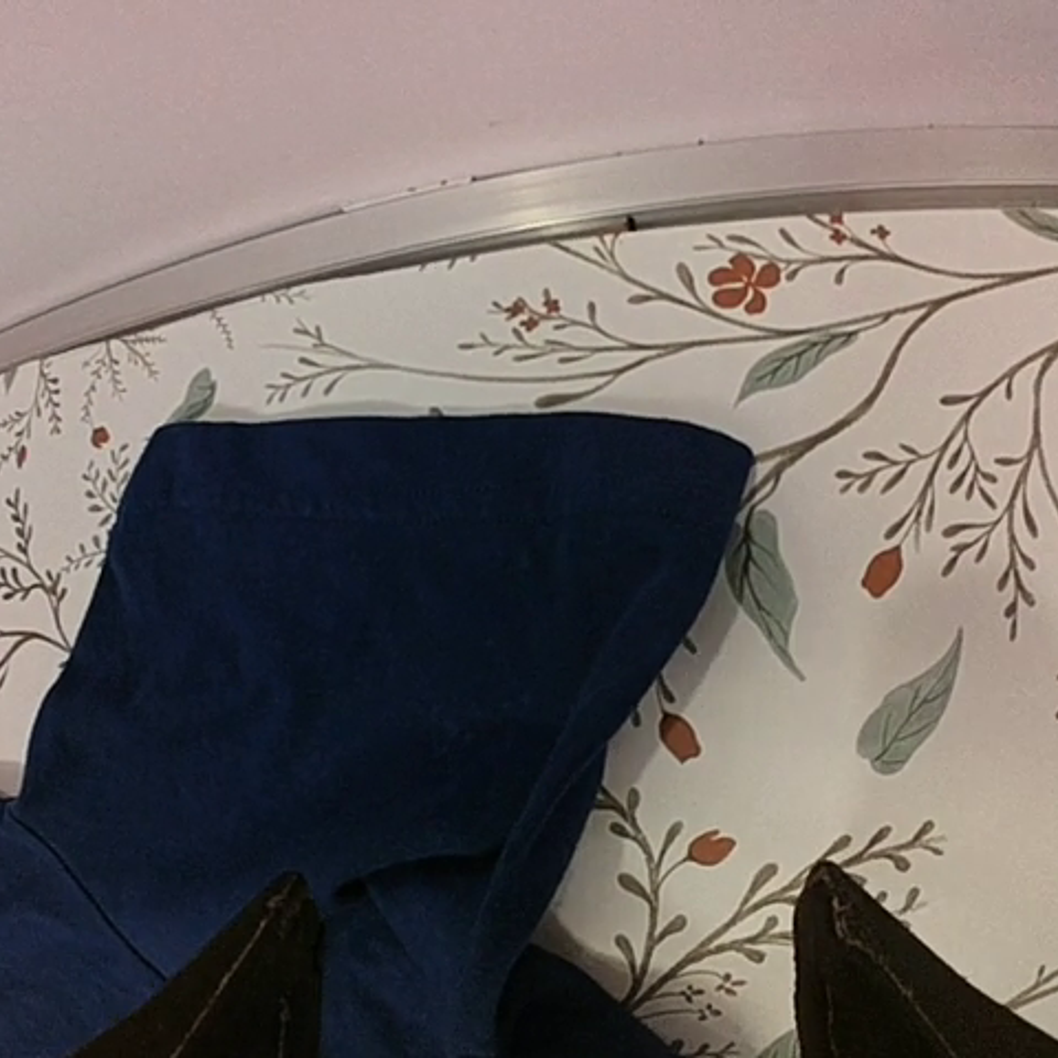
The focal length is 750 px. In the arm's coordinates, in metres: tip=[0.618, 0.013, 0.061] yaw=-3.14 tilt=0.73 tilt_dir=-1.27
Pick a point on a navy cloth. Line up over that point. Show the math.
Navy cloth: at (373, 638)
Spot straight below the gripper: (618, 847)
Offset right in the picture ≈ -0.054 m
Offset up in the picture ≈ 0.045 m
Picture right, in the arm's axes = (cos(yaw), sin(yaw)) = (cos(-3.14), sin(-3.14)) = (-1.000, -0.002)
Picture up, in the arm's axes = (-sin(yaw), cos(yaw)) = (0.002, -1.000)
Move = offset right × picture right + offset up × picture up = -0.054 × (-1.000, -0.002) + 0.045 × (0.002, -1.000) = (0.054, -0.045) m
Target = tip + move = (0.618, 0.013) + (0.054, -0.045) = (0.672, -0.032) m
Length of the move = √(0.054² + (-0.045)²) = 0.070 m
Lined up before moving (within 0.02 m)? 0.070 ≥ 0.02, so no
